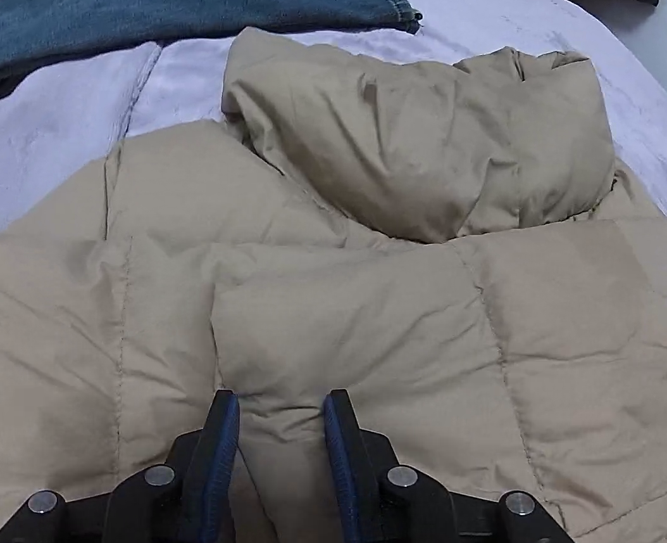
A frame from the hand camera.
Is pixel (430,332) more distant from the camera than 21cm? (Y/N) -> N
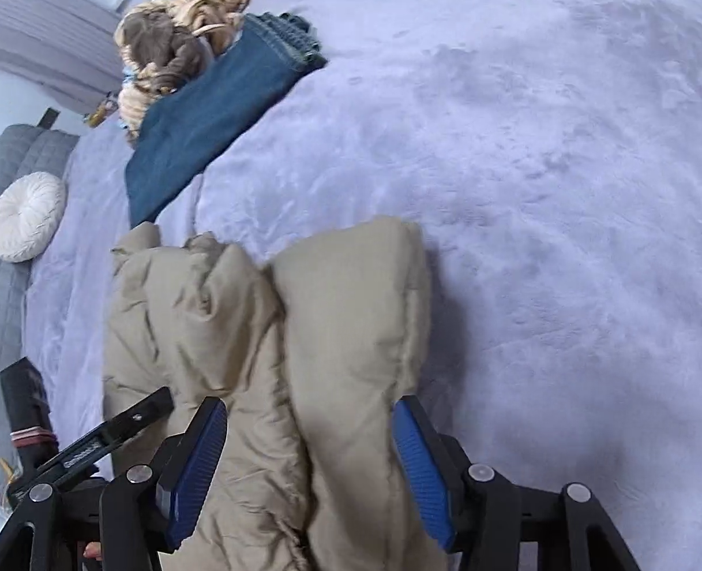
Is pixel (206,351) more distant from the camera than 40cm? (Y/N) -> N
